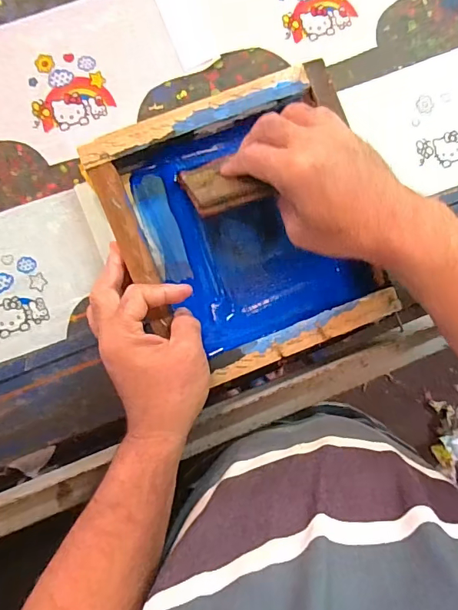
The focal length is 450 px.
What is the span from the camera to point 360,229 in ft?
1.076

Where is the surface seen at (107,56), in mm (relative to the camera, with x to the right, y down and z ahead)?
(-123, -252, 452)

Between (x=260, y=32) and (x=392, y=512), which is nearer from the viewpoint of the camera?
(x=392, y=512)

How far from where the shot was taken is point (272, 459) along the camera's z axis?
38.5cm

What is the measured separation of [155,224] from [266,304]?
13.7 centimetres

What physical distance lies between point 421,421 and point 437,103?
1085mm

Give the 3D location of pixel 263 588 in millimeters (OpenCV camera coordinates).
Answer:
(21, 178, 280)

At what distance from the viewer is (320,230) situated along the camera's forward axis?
1.117 feet

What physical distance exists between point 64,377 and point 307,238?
26.7 centimetres

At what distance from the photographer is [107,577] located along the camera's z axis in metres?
0.336

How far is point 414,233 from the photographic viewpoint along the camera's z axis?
0.320 metres

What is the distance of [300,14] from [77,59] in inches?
9.29

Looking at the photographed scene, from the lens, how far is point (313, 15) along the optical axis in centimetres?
46.9

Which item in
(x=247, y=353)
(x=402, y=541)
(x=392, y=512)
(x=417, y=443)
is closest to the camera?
(x=402, y=541)

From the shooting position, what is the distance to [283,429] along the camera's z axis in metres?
0.459

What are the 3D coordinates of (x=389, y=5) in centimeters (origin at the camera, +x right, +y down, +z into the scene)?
(17.2, -31.9, 47.6)

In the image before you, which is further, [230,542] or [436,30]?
[436,30]

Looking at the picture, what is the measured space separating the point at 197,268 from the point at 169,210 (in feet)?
0.213

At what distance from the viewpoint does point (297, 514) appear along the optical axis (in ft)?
1.058

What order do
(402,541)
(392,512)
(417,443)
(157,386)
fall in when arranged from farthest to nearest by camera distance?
(417,443) > (157,386) > (392,512) > (402,541)

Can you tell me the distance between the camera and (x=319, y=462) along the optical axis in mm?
363

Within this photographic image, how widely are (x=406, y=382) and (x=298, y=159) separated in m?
1.181

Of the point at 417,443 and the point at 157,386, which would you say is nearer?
the point at 157,386
